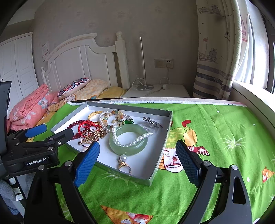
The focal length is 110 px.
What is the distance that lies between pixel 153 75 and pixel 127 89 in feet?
0.93

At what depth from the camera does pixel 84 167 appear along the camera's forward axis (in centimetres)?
7.0

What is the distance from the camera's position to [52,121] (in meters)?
0.32

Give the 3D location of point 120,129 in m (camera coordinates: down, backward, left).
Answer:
(0.034, -0.226, 0.040)

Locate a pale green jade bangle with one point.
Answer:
[128, 148]

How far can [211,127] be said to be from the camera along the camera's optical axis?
217mm

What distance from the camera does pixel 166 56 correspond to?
83.8 cm

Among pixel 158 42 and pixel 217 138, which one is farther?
pixel 158 42

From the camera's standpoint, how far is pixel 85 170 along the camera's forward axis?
0.07m

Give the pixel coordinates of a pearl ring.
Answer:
(123, 163)

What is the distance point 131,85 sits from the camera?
104.6 cm

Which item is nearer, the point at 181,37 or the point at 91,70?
the point at 181,37

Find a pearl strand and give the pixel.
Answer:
(135,141)

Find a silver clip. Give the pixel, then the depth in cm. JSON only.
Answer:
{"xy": [152, 122], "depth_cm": 24.1}

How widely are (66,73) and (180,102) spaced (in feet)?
4.60

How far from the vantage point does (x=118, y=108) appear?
1.009ft

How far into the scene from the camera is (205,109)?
287 mm

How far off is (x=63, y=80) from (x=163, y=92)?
4.364 feet

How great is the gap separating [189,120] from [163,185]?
0.596 ft

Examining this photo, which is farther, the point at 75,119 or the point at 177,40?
the point at 177,40

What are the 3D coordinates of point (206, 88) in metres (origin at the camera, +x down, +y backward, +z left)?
(-0.166, -0.588, -0.458)

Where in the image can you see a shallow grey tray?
(160, 153)
